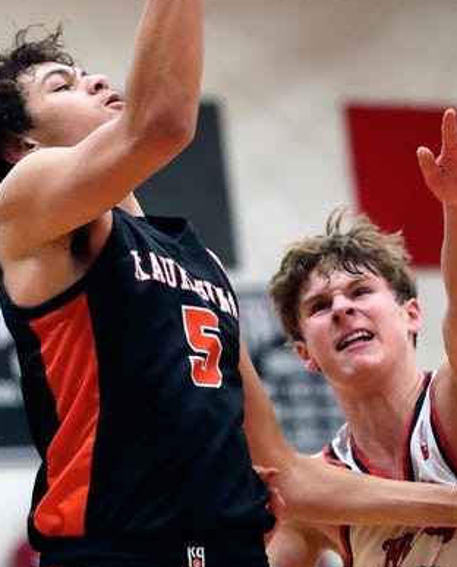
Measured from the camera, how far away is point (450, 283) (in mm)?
4432

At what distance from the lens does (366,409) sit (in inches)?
193

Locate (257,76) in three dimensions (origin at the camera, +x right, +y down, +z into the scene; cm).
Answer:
(26, -185, 1605)

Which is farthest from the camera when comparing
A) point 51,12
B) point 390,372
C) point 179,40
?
point 51,12

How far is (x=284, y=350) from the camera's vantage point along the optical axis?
51.4 feet

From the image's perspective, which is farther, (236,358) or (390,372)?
(390,372)

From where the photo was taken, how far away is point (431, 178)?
4.33 meters

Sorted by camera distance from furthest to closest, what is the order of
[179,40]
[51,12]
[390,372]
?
[51,12] > [390,372] > [179,40]

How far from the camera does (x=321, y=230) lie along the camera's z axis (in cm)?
1617

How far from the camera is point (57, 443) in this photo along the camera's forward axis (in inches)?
151

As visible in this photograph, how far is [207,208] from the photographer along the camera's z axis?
1543 cm

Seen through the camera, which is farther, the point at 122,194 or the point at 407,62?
the point at 407,62

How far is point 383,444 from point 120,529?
51.6 inches

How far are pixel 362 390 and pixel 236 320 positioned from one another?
86cm

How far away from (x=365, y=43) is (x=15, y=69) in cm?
1276

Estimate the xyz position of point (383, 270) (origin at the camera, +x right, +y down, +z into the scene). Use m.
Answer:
(0.43, -0.04, 4.94)

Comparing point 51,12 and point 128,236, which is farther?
point 51,12

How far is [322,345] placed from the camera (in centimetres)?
485

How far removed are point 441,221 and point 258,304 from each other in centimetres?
184

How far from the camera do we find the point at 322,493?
4.44 meters

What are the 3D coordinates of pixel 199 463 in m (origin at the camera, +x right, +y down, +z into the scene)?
(-0.06, 0.38, 3.80)

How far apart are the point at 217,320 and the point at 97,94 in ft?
1.96

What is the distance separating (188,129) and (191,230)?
701 mm
